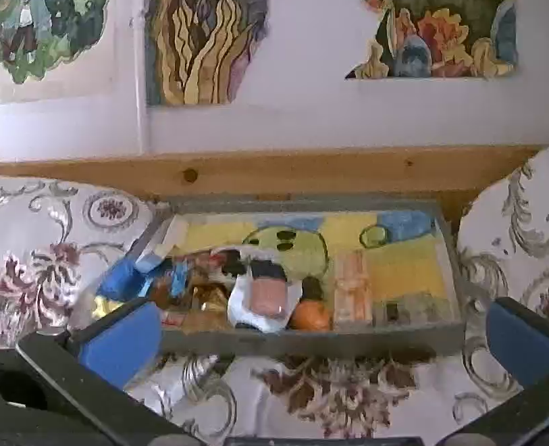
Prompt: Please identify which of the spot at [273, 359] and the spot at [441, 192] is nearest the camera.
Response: the spot at [273, 359]

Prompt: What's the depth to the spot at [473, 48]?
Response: 615 millimeters

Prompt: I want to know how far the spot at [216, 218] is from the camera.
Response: 666 millimeters

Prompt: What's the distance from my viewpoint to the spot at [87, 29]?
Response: 703 millimeters

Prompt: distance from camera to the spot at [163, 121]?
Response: 719 millimeters

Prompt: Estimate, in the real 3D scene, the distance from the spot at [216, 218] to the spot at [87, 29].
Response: 361 millimeters

